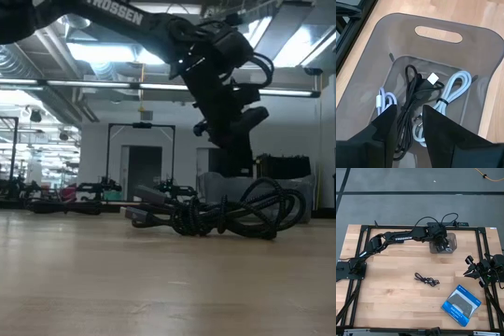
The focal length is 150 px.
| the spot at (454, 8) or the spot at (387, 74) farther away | spot at (454, 8) |
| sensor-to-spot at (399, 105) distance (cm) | 21.4 |
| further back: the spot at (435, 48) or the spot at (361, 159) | spot at (435, 48) |
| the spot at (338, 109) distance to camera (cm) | 21.4 |
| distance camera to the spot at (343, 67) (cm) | 23.7 |
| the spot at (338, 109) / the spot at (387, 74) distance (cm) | 9.2 |
